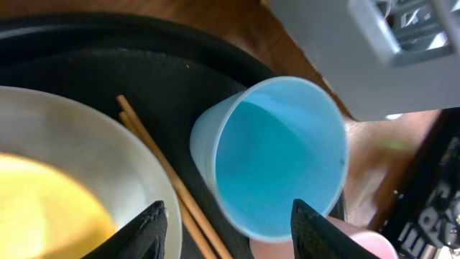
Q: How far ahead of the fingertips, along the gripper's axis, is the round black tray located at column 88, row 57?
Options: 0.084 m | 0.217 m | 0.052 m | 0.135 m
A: 0.084 m
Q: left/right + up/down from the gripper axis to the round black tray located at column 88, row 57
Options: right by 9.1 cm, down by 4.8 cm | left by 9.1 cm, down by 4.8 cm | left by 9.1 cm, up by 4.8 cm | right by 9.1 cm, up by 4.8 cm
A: left by 9.1 cm, up by 4.8 cm
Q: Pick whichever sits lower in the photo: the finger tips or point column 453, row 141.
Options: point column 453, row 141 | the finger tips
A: the finger tips
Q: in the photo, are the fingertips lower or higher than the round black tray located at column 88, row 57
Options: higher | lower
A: lower
